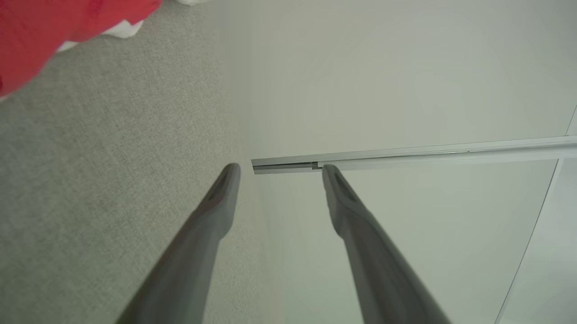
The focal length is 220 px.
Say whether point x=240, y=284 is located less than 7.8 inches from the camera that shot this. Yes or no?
No
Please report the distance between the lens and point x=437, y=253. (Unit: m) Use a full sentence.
Seen from the camera, point x=437, y=253 lies at a depth of 0.88 metres.
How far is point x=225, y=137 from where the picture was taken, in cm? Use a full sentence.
Seen from the camera, point x=225, y=137 lies at a depth of 32 centimetres.
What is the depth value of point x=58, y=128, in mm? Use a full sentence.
The camera sees point x=58, y=128 at a depth of 115 millimetres.
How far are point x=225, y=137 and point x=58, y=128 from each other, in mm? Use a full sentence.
The real-world distance between point x=225, y=137 and point x=58, y=128 is approximately 210 millimetres.
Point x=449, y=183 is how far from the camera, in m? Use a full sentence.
In this image, the depth of point x=449, y=183 is roughly 0.75 metres.
